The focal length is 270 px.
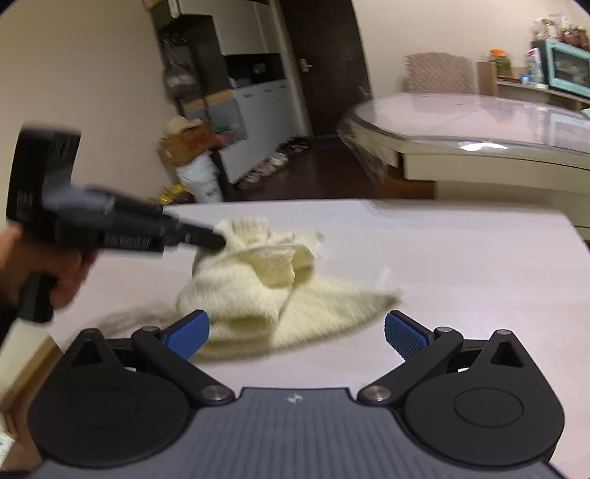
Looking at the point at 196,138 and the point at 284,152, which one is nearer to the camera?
the point at 196,138

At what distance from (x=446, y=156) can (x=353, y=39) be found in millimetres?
3037

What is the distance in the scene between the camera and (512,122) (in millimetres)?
351

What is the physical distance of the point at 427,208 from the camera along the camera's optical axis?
331mm

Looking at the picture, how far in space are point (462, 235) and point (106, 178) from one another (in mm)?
1971

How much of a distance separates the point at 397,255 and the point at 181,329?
0.230m

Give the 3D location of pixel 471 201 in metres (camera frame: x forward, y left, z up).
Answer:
(0.332, -0.253, 0.071)

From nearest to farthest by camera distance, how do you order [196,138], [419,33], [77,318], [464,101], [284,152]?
1. [77,318]
2. [464,101]
3. [419,33]
4. [196,138]
5. [284,152]

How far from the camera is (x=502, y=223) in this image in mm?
266

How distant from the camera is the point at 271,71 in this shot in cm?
281.8

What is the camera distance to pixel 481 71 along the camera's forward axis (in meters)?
1.010

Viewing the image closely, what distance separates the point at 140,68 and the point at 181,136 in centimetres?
74.5

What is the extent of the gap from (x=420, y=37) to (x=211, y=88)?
1.815 metres

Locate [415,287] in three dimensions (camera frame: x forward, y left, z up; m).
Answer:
(0.230, -0.108, -0.033)

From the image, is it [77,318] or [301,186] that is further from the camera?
[301,186]

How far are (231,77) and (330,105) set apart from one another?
1335 mm

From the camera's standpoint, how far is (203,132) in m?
1.907

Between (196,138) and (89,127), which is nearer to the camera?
(89,127)

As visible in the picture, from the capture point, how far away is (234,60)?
7.114ft

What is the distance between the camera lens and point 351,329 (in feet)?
0.688

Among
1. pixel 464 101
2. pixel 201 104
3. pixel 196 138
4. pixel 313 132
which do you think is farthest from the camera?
pixel 313 132

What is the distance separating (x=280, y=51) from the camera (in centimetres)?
266.0

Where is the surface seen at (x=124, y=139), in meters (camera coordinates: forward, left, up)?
(1.575, 1.225, 0.800)
